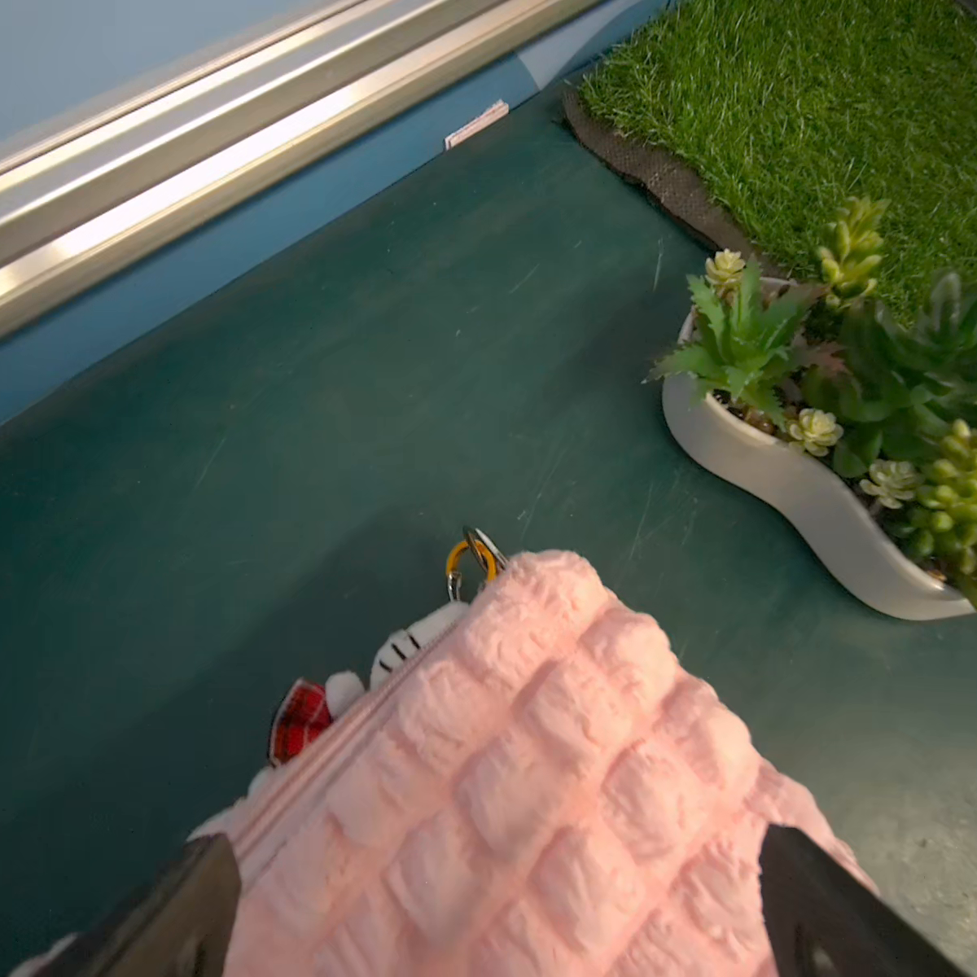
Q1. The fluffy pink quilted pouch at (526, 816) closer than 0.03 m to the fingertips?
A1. No.

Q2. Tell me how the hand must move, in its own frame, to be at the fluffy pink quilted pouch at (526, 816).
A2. Right: 0.007 m, down: 0.031 m, forward: 0.027 m.

